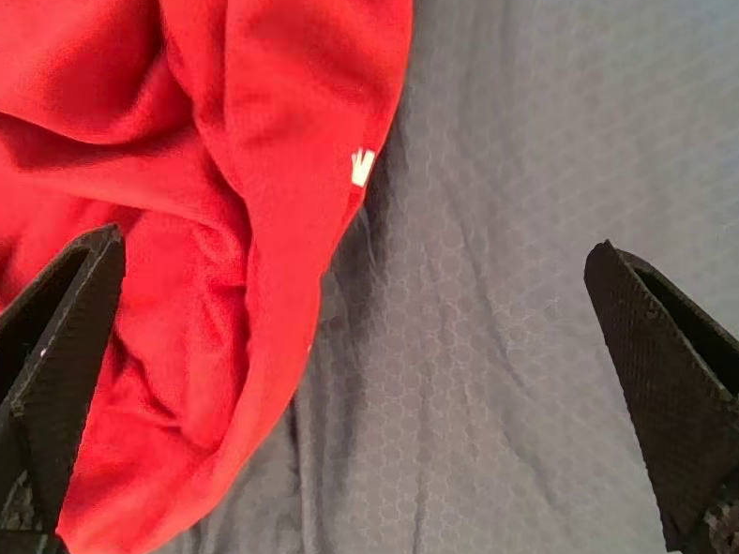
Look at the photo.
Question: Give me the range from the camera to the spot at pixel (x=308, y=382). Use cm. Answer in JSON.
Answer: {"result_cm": 23.4}

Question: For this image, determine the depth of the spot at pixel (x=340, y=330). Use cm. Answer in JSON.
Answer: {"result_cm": 23.2}

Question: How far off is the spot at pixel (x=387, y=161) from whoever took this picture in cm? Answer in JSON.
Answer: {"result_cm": 22.5}

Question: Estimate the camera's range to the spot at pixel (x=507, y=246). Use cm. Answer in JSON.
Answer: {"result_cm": 22.8}

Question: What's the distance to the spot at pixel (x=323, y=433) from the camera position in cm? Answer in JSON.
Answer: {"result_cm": 23.6}

